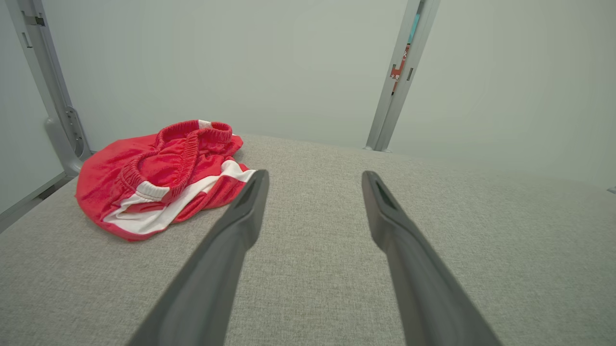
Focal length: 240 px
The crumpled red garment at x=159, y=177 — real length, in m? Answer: Best guess, 0.194 meters.
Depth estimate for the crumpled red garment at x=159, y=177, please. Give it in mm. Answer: It's about 241 millimeters away.
